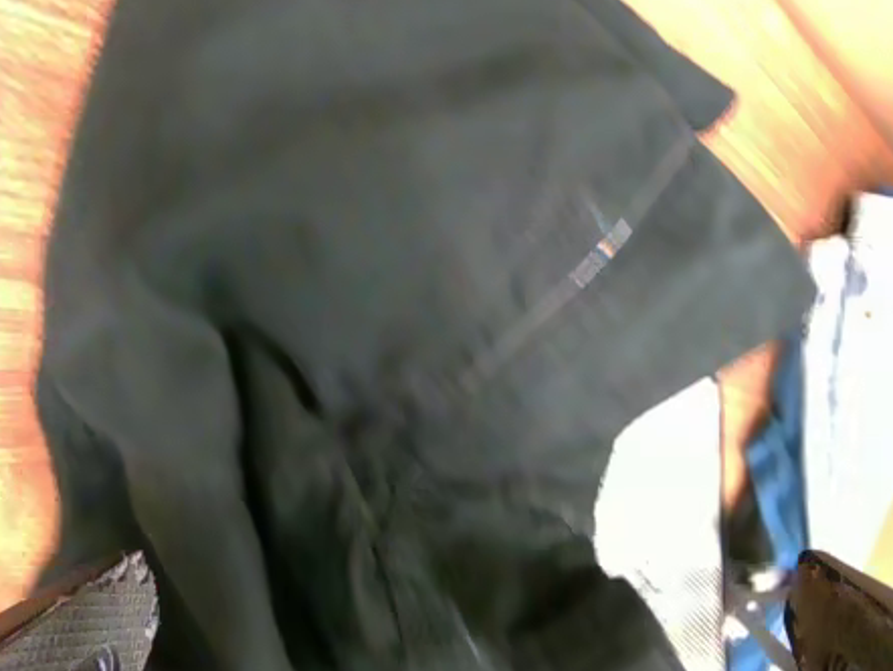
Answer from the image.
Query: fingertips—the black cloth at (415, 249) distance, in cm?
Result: roughly 11.4cm
